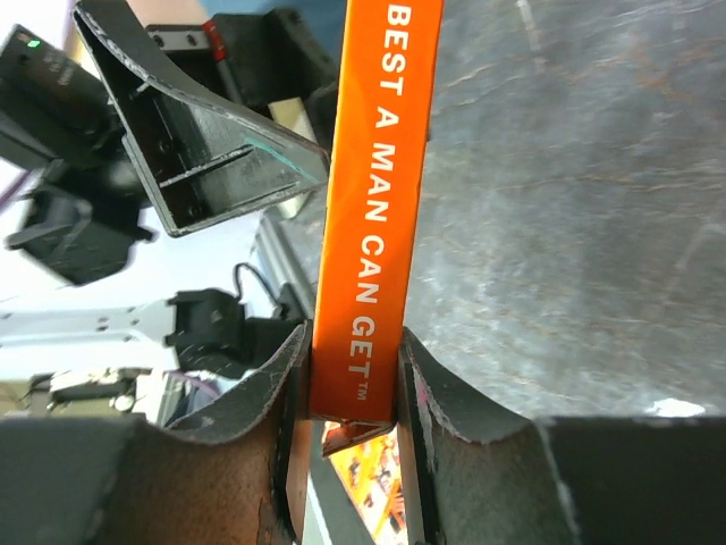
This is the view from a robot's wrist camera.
Q1. At what distance from the camera does the point at column 101, row 74 appear?
A: 121 millimetres B: 181 millimetres
A1. B

Q2. Which is the more distant of the point at column 141, row 330 and the point at column 686, row 76?
A: the point at column 141, row 330 B: the point at column 686, row 76
A2. A

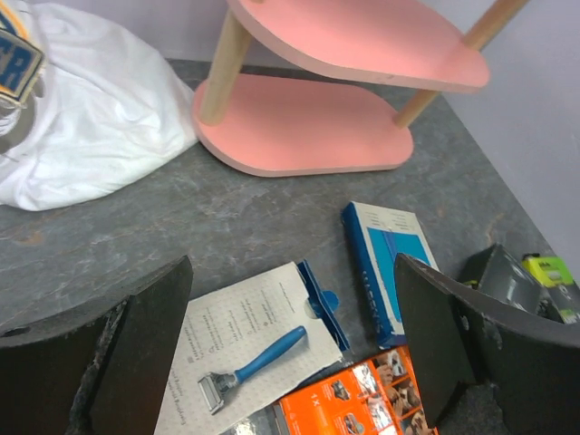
Q3. At what distance from the camera does the point at column 344, row 255 appear?
A: 291 millimetres B: 478 millimetres
A3. B

Q4. Which is the more distant of the point at column 208, row 82 and the point at column 200, row 420?
A: the point at column 208, row 82 B: the point at column 200, row 420
A4. A

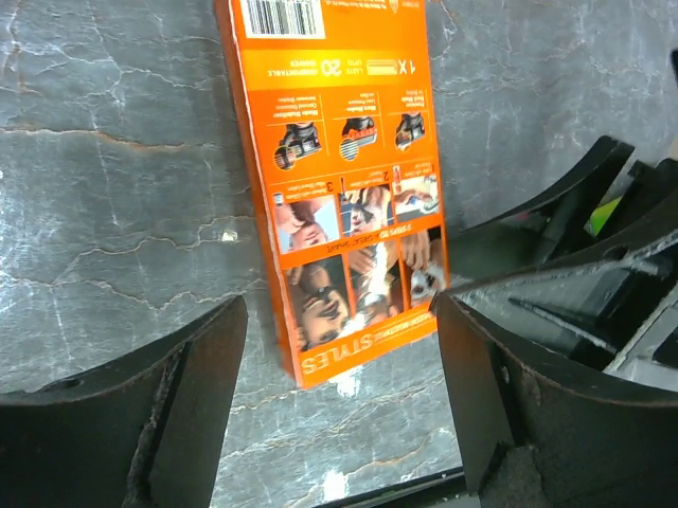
Q5. At what distance from the camera does the point at column 382, row 107 appear?
A: 55 millimetres B: 103 millimetres C: 194 millimetres D: 365 millimetres
A5. C

Q6. Which is the more distant of the point at column 161, row 212 and the point at column 308, row 452?
A: the point at column 161, row 212 B: the point at column 308, row 452
A6. B

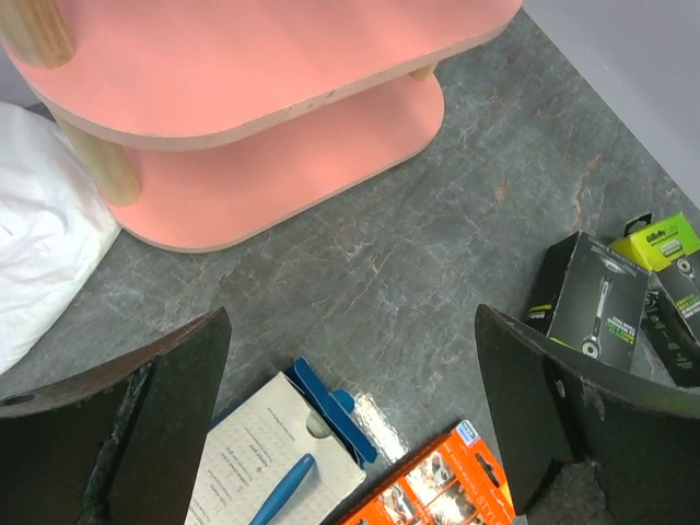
Q7. At what distance from the camera does the point at column 490, row 362 appear?
A: 30 millimetres B: 63 millimetres C: 132 millimetres
A7. C

Q8. Which is the more distant of the point at column 342, row 193 and the point at column 130, row 369?
A: the point at column 130, row 369 B: the point at column 342, row 193
A8. B

